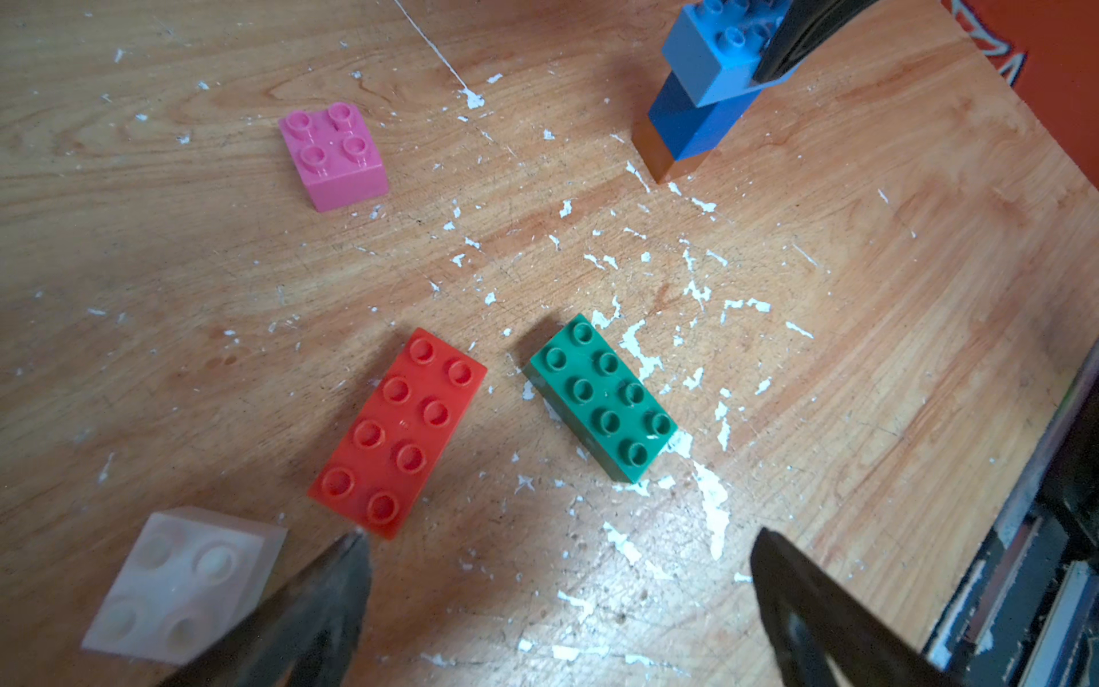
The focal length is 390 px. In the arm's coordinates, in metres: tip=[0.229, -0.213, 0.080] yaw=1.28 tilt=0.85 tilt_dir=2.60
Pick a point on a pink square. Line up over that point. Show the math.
Pink square: pixel (333, 154)
Going straight down, the gripper lands at: (510, 524)
Gap right in the image ≈ -0.083 m
Gap up in the image ≈ 0.136 m
Image right, in the arm's axes = (cos(yaw), sin(yaw)) = (cos(1.28), sin(1.28)) = (0.287, 0.958)
Image up, in the arm's axes = (-sin(yaw), cos(yaw)) = (-0.958, 0.287)
Move = gap right × image right + gap up × image up = -0.083 × (0.287, 0.958) + 0.136 × (-0.958, 0.287) = (-0.154, -0.040) m
Goal = tip + move = (0.229, -0.213) + (-0.154, -0.040) = (0.075, -0.253) m
Length of the move = √((-0.154)² + (-0.040)²) = 0.159 m
Lined up to begin with (within 0.02 m)? 0.159 ≥ 0.02, so no
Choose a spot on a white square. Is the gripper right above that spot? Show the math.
White square: pixel (178, 586)
Going straight down, the gripper lands at: (510, 524)
Gap right in the image ≈ -0.099 m
Gap up in the image ≈ -0.011 m
Image right, in the arm's axes = (cos(yaw), sin(yaw)) = (cos(1.28), sin(1.28)) = (0.287, 0.958)
Image up, in the arm's axes = (-sin(yaw), cos(yaw)) = (-0.958, 0.287)
Move = gap right × image right + gap up × image up = -0.099 × (0.287, 0.958) + (-0.011) × (-0.958, 0.287) = (-0.018, -0.098) m
Goal = tip + move = (0.229, -0.213) + (-0.018, -0.098) = (0.211, -0.311) m
Length of the move = √((-0.018)² + (-0.098)²) = 0.100 m
Lined up (within 0.02 m)? 0.100 ≥ 0.02, so no
